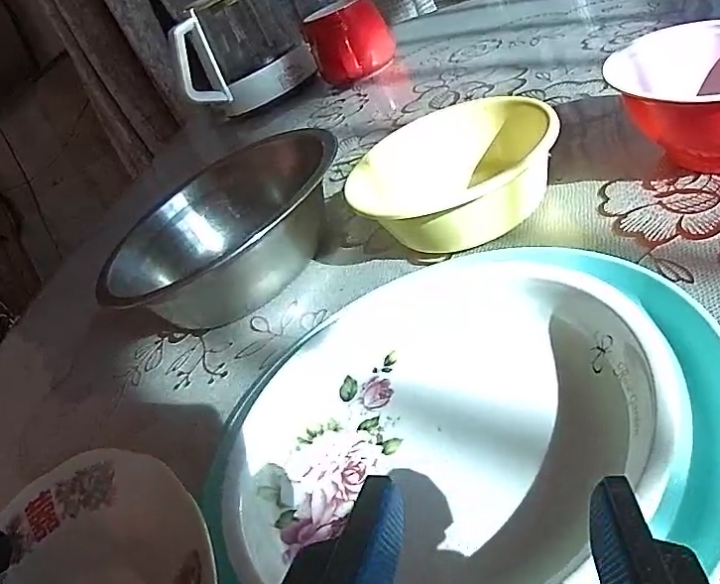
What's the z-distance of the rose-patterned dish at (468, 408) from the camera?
Around 21.2 cm.

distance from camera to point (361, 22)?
Around 61.9 cm.

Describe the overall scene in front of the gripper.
Several bowls and dishes in different colours sit on a table with a floral-patterned covering. Bright light falls across them and casts strong shadows. A glass container with a white handle and a red cup-like object stand toward the back.

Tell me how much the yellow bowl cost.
I can't tell the yellow bowl's price from a photo.

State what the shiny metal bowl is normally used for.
Mixing, washing or holding food.

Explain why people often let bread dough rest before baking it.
Resting gives the yeast time to make gas, so the dough rises and the bread turns out lighter.

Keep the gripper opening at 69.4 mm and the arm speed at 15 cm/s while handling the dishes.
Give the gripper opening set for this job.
The gripper opening is set to 69.4 mm.

